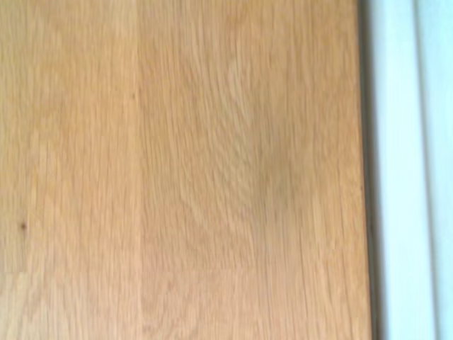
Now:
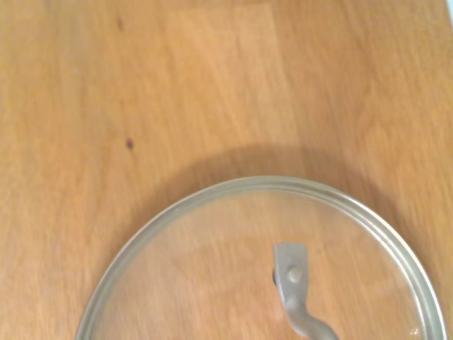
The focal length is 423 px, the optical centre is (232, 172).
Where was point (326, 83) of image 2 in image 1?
out of view
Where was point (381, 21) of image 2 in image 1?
out of view
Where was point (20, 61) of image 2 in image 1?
out of view
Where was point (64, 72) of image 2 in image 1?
out of view
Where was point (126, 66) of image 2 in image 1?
out of view
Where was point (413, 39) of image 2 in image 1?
out of view
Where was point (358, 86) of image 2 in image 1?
out of view
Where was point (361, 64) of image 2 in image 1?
out of view
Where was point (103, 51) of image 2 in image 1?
out of view
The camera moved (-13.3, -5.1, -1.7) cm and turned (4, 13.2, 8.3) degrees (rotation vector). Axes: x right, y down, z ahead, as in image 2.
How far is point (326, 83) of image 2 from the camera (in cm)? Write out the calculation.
In image 1: out of view, so can't triangulate
Estimated depth ≈ 21.6 cm
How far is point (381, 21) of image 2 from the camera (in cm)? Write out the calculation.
In image 1: out of view, so can't triangulate
Estimated depth ≈ 22.8 cm
